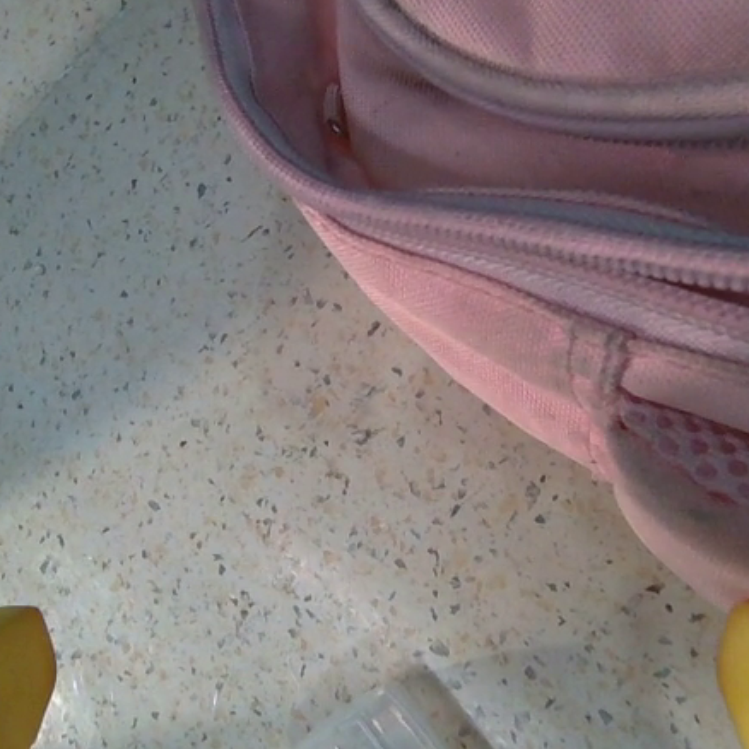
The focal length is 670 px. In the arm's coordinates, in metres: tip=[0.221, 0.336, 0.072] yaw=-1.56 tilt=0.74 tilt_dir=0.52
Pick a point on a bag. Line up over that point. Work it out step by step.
Bag: pixel (638, 134)
Going straight down, the gripper lands at: (495, 592)
Gap right in the picture ≈ 0.038 m
Gap up in the picture ≈ 0.077 m
Picture right, in the arm's axes = (cos(yaw), sin(yaw)) = (cos(-1.56), sin(-1.56)) = (0.011, -1.000)
Picture up, in the arm's axes = (-sin(yaw), cos(yaw)) = (1.000, 0.011)
Move = gap right * picture right + gap up * picture up = 0.038 * (0.011, -1.000) + 0.077 * (1.000, 0.011) = (0.077, -0.037) m
Target = tip + move = (0.221, 0.336) + (0.077, -0.037) = (0.298, 0.299) m
Length of the move = sqrt(0.077^2 + (-0.037)^2) = 0.085 m
Lined up before the move (within 0.02 m)? 0.085 >= 0.02, so no
